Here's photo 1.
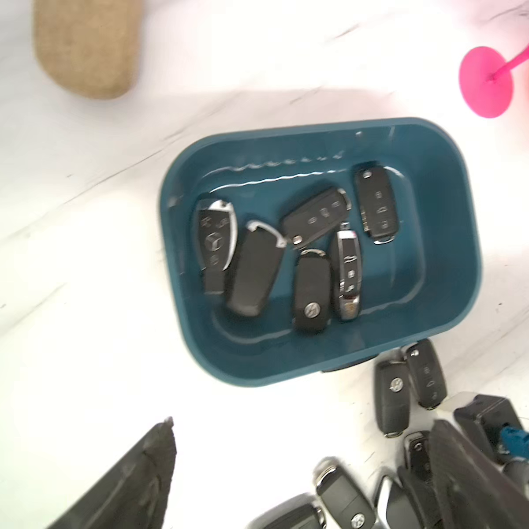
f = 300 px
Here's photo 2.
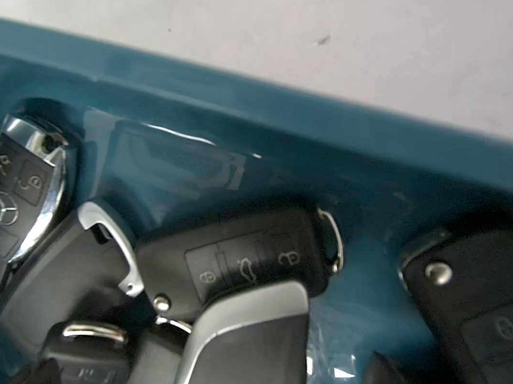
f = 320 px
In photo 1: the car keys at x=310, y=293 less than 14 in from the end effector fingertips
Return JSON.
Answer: {"estimate": true}
